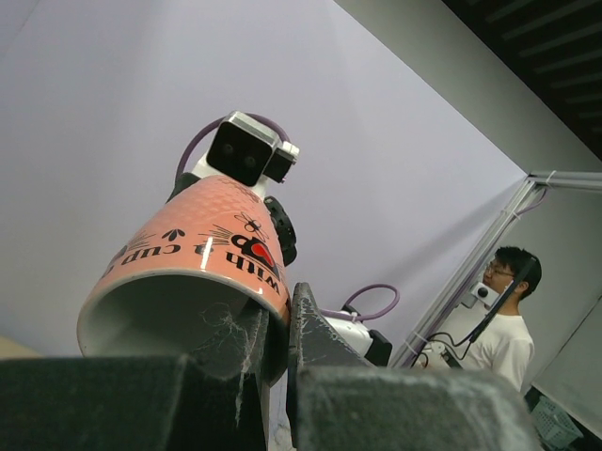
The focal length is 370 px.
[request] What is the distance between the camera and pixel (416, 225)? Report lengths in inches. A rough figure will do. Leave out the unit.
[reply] 33
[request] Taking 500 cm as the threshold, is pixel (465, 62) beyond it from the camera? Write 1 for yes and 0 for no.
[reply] 0
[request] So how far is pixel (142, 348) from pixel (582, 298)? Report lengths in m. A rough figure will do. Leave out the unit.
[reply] 3.33
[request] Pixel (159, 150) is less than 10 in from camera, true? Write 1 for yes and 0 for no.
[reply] 0
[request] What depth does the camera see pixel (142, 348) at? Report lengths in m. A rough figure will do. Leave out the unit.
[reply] 0.13
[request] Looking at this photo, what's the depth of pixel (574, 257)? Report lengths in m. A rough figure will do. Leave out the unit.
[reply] 2.60
